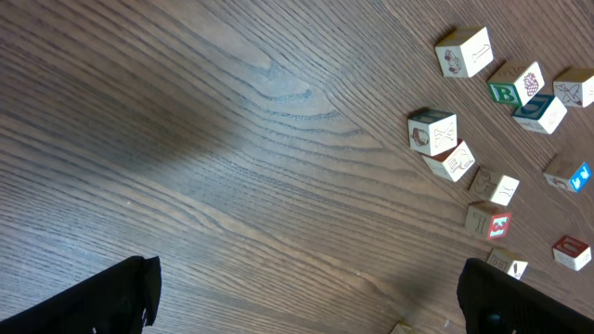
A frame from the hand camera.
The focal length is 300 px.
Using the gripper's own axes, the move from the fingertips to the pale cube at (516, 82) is 8.1in right, 0.8in up and 8.6in forward.
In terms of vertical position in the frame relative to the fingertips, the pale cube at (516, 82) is further up.
